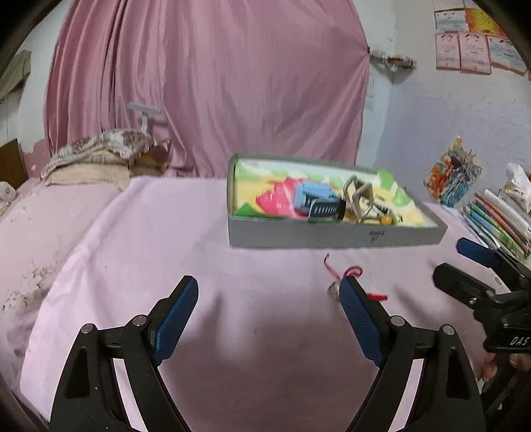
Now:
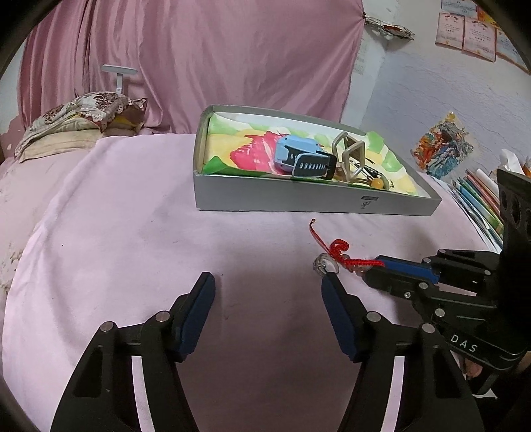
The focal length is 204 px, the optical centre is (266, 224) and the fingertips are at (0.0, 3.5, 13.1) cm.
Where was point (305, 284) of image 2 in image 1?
[320, 306]
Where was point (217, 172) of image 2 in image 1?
[246, 215]
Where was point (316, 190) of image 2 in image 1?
[329, 229]
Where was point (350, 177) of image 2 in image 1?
[361, 216]
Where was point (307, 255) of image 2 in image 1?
[322, 284]
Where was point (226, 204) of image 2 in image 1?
[255, 242]
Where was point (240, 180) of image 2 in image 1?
[266, 222]
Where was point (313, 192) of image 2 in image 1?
[327, 232]
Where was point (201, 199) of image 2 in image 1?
[235, 238]
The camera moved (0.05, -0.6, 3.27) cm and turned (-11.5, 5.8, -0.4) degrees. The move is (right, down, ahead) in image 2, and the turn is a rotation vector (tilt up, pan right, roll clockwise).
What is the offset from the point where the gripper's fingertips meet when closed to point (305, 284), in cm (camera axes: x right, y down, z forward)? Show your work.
In image 1: (320, 306)
Lens distortion: too large to triangulate
Estimated depth ≈ 13.5 cm
Right of the camera ≈ 2.7 cm
Down from the camera ≈ 4.2 cm
From the fingertips = (right, down, depth) - fingertips = (2.7, 4.2, 13.5) - (0.0, 3.5, 13.1) = (2.7, 0.7, 0.4) cm
Is that point where the fingertips would close? maybe
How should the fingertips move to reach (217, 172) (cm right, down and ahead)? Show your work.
In image 1: (246, 215)
Lens distortion: small
Corrected for the turn = (246, 215) rotated by (11.5, -5.8, 0.4) degrees = (224, 172)
Disparity in x = 224 - 217 = 7 px, too small to triangulate
Estimated depth ≈ 14.2 cm
Right of the camera ≈ -3.6 cm
Down from the camera ≈ -3.8 cm
From the fingertips = (right, down, depth) - fingertips = (-3.6, -3.8, 14.2) - (0.0, 3.5, 13.1) = (-3.6, -7.3, 1.1) cm
Is that point where the fingertips would close? no
